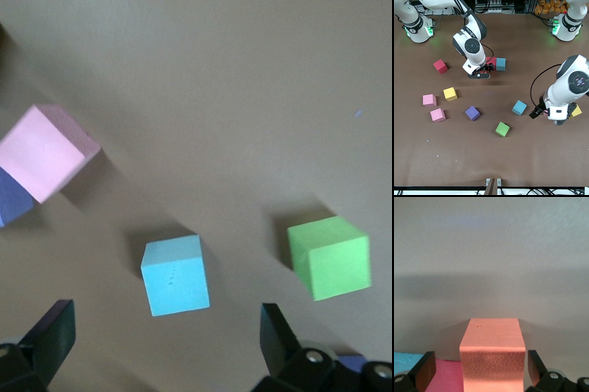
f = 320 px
How much distance separates the camera from the light blue block at <175, 275> (centimeters)? Leave out the unit. 31.6
